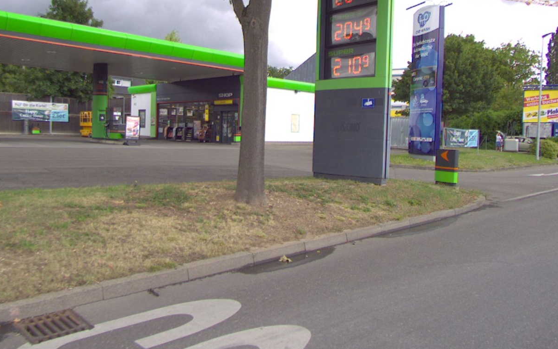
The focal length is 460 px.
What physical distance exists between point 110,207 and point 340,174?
6711 mm

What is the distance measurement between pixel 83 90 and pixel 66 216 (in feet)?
130

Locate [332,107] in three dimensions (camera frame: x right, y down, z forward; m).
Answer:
(1.35, -1.66, 11.97)

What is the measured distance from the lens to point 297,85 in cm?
3197

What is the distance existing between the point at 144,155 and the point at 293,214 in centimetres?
1034

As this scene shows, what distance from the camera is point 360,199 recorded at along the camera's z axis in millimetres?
9303

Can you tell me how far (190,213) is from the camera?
6.99 meters

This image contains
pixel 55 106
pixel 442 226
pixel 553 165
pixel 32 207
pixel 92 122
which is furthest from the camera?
pixel 55 106

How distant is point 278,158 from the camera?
65.3 feet

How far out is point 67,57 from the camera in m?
24.1

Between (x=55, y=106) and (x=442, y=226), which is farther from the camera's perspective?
(x=55, y=106)

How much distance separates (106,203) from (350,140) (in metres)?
6.63

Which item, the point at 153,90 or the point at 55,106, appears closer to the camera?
the point at 153,90

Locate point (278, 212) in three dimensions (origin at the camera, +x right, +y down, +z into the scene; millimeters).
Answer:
(-26, 571, 7376)

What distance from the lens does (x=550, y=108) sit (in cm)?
3969

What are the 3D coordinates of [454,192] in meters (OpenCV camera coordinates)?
(4.02, 0.38, 11.30)

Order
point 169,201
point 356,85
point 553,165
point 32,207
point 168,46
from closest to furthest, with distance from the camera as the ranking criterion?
point 32,207, point 169,201, point 356,85, point 168,46, point 553,165

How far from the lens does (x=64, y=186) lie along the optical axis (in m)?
7.94

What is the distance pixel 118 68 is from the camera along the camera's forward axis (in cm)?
2869

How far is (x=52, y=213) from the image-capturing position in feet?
19.5

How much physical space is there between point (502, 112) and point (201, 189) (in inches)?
2084

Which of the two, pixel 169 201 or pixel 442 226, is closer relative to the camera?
pixel 169 201

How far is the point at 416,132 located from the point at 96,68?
18009 mm
